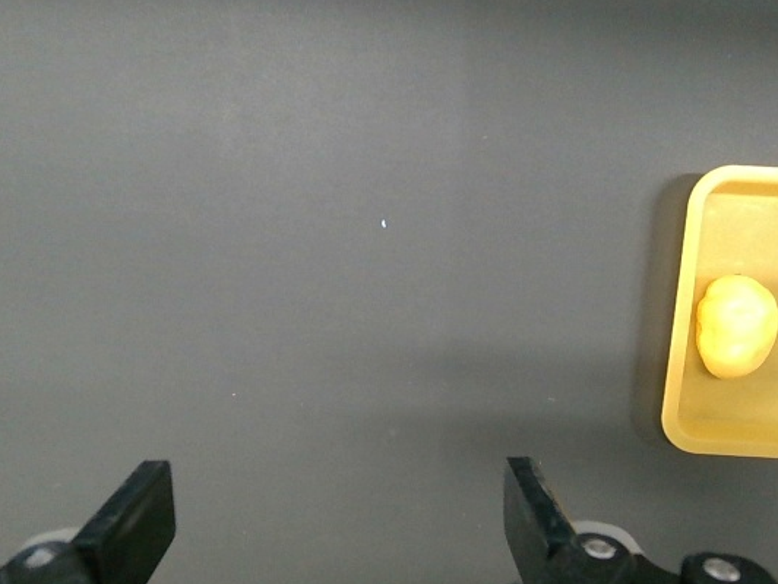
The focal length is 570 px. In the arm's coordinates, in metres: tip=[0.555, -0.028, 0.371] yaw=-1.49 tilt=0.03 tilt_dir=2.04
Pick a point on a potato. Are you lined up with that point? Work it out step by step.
Potato: at (737, 327)
Spot straight below the gripper: (376, 307)
Offset right in the picture: about 0.307 m
Offset up in the picture: about -0.013 m
Picture right, in the arm's axes = (cos(yaw), sin(yaw)) = (cos(-1.49), sin(-1.49)) = (0.081, -0.997)
Picture up, in the arm's axes = (-sin(yaw), cos(yaw)) = (0.997, 0.081)
Move = offset right * picture right + offset up * picture up = 0.307 * (0.081, -0.997) + (-0.013) * (0.997, 0.081) = (0.012, -0.307) m
Target = tip + move = (0.555, -0.028) + (0.012, -0.307) = (0.567, -0.335) m
Length of the move = sqrt(0.012^2 + (-0.307)^2) = 0.307 m
Lined up (within 0.02 m)? 0.307 >= 0.02, so no
